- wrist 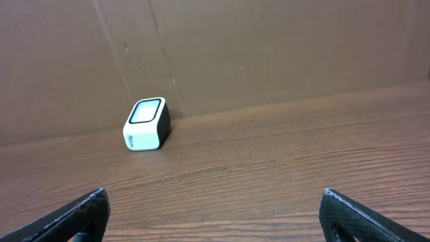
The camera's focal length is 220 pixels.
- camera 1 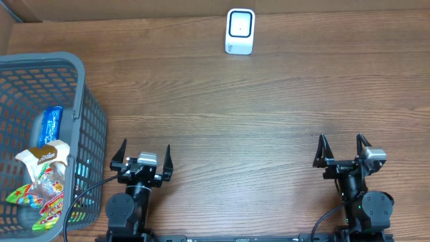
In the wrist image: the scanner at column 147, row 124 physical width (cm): 11
